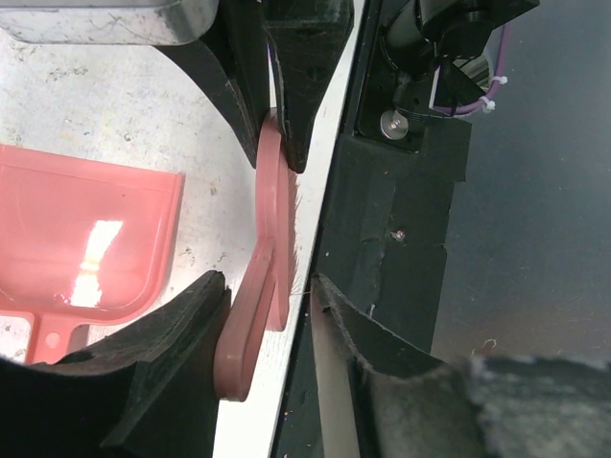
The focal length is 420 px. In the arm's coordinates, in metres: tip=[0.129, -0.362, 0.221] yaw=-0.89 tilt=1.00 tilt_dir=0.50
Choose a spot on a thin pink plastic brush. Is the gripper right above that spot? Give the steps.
Thin pink plastic brush: pixel (259, 309)
Spot straight below the gripper: (266, 280)
Gap right in the image ≈ -0.005 m
Gap up in the image ≈ -0.009 m
Image right, in the arm's axes = (cos(yaw), sin(yaw)) = (cos(-0.89), sin(-0.89)) = (0.629, -0.777)
Image up, in the arm's axes = (-sin(yaw), cos(yaw)) = (0.777, 0.629)
Move = gap right · image right + gap up · image up = -0.005 · (0.629, -0.777) + (-0.009) · (0.777, 0.629) = (-0.010, -0.002) m
Target = tip + move = (0.129, -0.362) + (-0.010, -0.002) = (0.119, -0.364) m
Length of the move = √((-0.010)² + (-0.002)²) = 0.010 m
Lined up (within 0.02 m)? 0.010 < 0.02, so yes
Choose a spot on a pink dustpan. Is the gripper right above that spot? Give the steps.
Pink dustpan: pixel (70, 227)
Spot straight below the gripper: (266, 280)
Gap right in the image ≈ -0.110 m
Gap up in the image ≈ 0.035 m
Image right, in the arm's axes = (cos(yaw), sin(yaw)) = (cos(-0.89), sin(-0.89)) = (0.629, -0.777)
Image up, in the arm's axes = (-sin(yaw), cos(yaw)) = (0.777, 0.629)
Move = gap right · image right + gap up · image up = -0.110 · (0.629, -0.777) + 0.035 · (0.777, 0.629) = (-0.042, 0.107) m
Target = tip + move = (0.129, -0.362) + (-0.042, 0.107) = (0.087, -0.255) m
Length of the move = √((-0.042)² + 0.107²) = 0.115 m
Lined up (within 0.02 m)? 0.115 ≥ 0.02, so no
